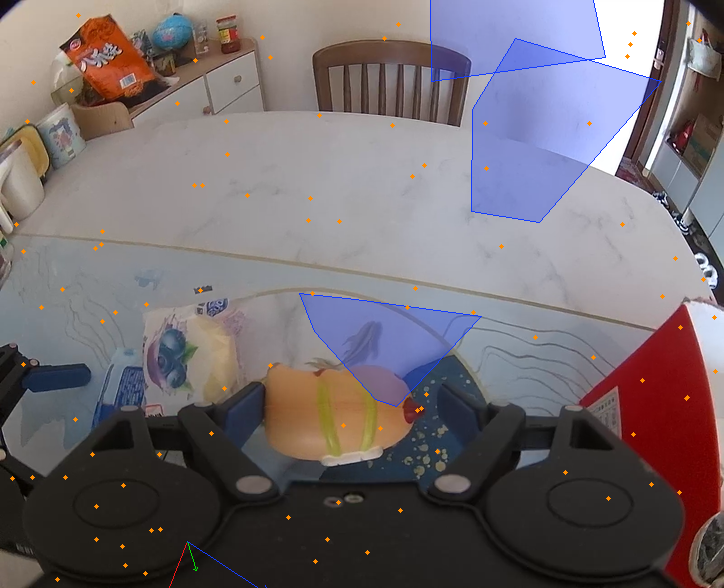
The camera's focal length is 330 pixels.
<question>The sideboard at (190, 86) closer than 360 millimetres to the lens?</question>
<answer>No.</answer>
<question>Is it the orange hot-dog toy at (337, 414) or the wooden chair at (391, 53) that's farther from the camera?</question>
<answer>The wooden chair.</answer>
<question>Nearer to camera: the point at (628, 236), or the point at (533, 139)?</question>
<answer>The point at (628, 236).</answer>
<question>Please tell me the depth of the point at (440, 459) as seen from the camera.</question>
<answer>167 millimetres.</answer>
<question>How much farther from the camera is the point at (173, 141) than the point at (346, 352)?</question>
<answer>212 millimetres.</answer>
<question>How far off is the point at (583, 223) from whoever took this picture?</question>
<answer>285 millimetres.</answer>
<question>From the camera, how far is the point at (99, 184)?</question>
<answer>376 millimetres.</answer>
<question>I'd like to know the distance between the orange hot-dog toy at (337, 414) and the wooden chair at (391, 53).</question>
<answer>987 millimetres.</answer>
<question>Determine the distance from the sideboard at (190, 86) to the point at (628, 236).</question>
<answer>935 millimetres.</answer>
